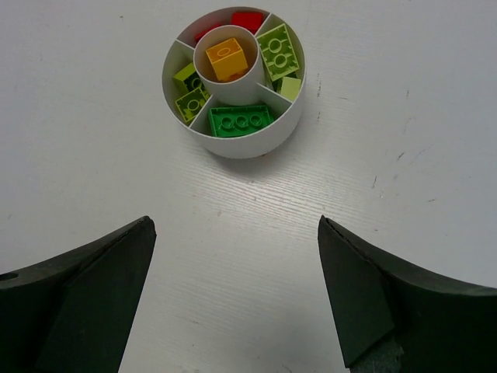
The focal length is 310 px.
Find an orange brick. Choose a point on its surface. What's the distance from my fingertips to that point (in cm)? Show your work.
Where the fingertips would meet: pixel (235, 225), depth ≈ 14.9 cm
Orange brick: pixel (226, 58), depth ≈ 27.9 cm
Ahead = object depth - fingertip depth = 27.9 - 14.9 = 13.0 cm
Right of the fingertips ≈ -1.4 cm
Down from the fingertips ≈ -13.9 cm
Straight-line distance = √(ahead² + right² + down²) = √(13.0² + (-1.4)² + (-13.9)²) = 19.1 cm
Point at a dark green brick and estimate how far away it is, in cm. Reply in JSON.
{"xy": [239, 120], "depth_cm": 31.7}
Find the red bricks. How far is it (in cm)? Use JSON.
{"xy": [247, 21], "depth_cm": 31.5}
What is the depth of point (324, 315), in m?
0.332
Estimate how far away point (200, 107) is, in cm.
33.0
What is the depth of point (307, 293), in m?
0.339
